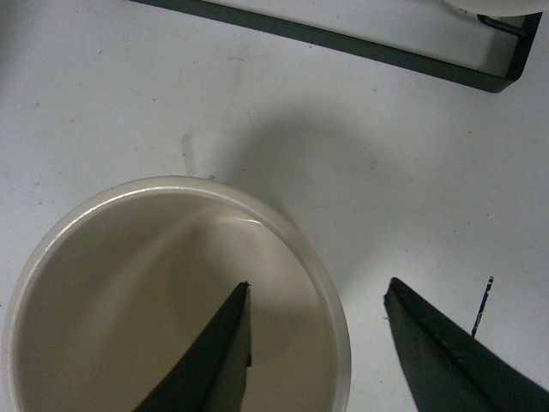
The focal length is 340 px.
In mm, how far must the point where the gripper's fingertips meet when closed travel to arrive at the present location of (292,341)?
76

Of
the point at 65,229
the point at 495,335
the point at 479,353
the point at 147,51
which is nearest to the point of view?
the point at 479,353

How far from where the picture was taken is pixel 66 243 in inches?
3.77

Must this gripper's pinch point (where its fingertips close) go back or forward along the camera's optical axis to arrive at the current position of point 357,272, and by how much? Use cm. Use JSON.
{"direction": "forward", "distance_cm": 6.9}

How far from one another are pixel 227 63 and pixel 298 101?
1.72 inches

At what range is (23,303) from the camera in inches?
3.72

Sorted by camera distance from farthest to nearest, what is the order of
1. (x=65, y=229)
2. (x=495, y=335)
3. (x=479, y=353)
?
(x=495, y=335)
(x=65, y=229)
(x=479, y=353)

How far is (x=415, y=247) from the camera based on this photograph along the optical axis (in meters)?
0.167

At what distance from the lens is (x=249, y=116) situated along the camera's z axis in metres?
0.180

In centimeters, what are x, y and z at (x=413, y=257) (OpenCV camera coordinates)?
(6.8, 2.3, 16.7)

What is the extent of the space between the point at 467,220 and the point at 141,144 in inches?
6.79

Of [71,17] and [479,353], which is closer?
[479,353]

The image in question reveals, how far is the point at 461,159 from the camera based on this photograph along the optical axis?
6.58 inches

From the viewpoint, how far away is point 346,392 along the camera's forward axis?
82mm

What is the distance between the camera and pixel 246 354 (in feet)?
0.306

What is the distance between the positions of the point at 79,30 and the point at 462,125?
0.708 feet

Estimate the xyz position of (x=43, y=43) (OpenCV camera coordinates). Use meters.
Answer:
(-0.134, -0.097, 0.196)

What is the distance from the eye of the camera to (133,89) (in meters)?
0.187

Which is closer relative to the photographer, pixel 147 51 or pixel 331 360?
pixel 331 360

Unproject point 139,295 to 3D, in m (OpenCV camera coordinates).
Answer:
(-0.059, 0.037, 0.147)

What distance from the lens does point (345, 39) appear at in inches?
6.67

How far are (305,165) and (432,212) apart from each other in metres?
0.067

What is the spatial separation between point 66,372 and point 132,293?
1.61 inches

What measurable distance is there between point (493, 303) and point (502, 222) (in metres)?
0.039

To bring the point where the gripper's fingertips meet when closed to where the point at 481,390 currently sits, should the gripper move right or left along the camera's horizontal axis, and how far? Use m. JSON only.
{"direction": "right", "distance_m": 0.029}

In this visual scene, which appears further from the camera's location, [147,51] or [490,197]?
[147,51]

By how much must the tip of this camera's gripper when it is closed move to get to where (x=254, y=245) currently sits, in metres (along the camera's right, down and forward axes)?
(-0.018, -0.005, 0.071)
